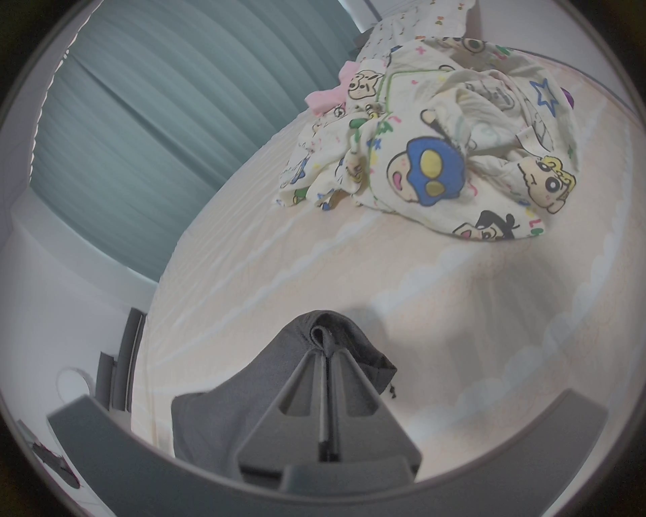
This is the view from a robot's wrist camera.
Query: In this picture, how far from the camera is the surface at x=331, y=211? Roughly is fine.
Result: around 8 in
Query: Range to the surface at x=402, y=179? Roughly is fine.
Result: around 4 in
Query: I'm wondering how far the surface at x=175, y=245 is from the surface at x=331, y=211. Roughly is fine.
Result: around 82 in
